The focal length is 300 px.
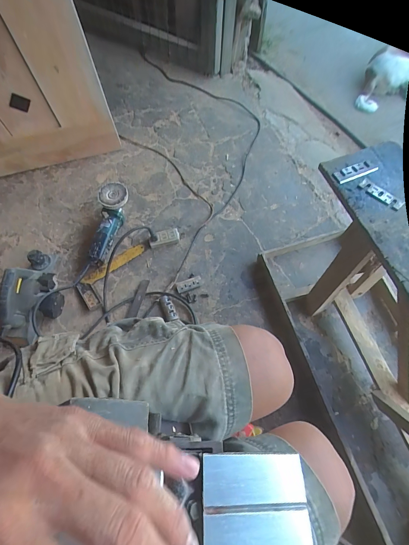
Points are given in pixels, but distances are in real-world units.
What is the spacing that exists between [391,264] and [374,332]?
447 millimetres

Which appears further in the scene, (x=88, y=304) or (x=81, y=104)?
(x=81, y=104)

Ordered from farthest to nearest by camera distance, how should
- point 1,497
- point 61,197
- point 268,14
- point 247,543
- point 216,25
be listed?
point 268,14 → point 216,25 → point 61,197 → point 247,543 → point 1,497

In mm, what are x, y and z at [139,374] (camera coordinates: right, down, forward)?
(-72, 113, 326)

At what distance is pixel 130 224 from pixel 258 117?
76.9 cm

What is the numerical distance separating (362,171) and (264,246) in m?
0.432

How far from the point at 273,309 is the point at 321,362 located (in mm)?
188

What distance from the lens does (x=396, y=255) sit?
481 millimetres

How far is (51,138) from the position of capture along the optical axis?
1065 millimetres

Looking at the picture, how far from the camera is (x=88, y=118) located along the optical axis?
104.2 centimetres

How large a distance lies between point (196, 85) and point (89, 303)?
3.851 ft

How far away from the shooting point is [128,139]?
1237 mm

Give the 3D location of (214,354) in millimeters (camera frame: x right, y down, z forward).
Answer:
(11, 95, 342)

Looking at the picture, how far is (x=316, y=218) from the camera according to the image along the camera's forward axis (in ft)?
3.404

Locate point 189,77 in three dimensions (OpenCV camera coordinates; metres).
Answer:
(-0.072, -0.945, 1.429)

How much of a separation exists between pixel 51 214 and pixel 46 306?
397 mm

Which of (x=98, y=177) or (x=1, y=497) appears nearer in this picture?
(x=1, y=497)

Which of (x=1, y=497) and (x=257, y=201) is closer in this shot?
(x=1, y=497)

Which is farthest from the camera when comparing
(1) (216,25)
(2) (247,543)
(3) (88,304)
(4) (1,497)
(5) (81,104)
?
(1) (216,25)

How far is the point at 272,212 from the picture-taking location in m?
1.045

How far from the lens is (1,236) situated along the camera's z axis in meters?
1.034

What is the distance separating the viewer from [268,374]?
0.347 m

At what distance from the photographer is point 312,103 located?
166.0cm
